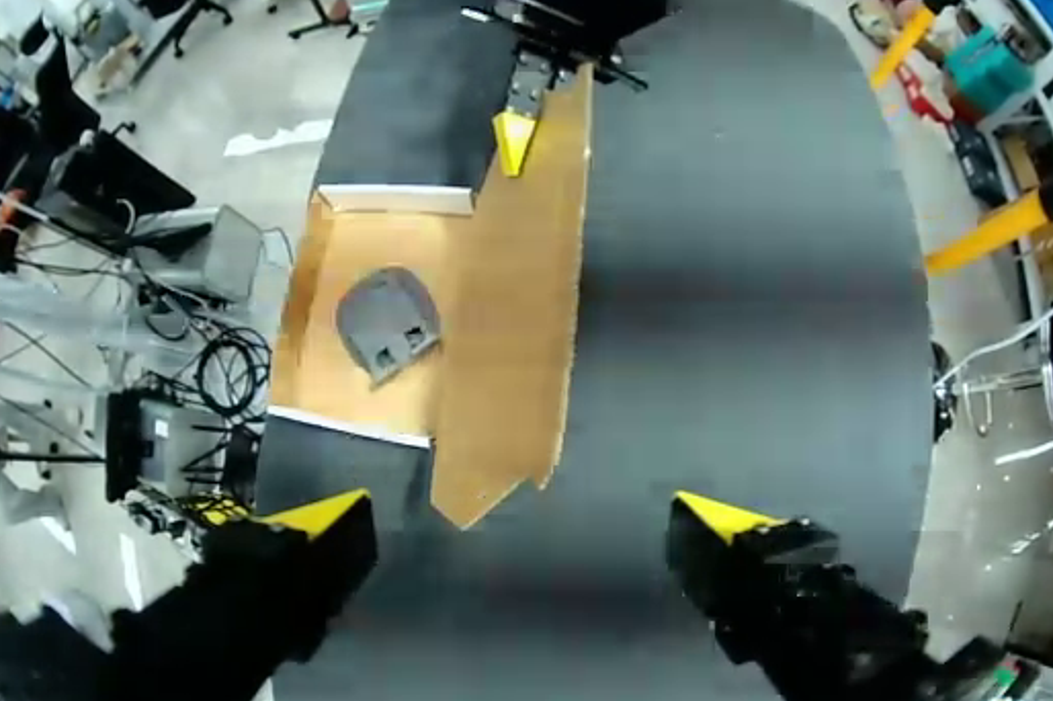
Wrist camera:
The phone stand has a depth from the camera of 0.333 m.
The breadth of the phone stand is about 0.084 m.
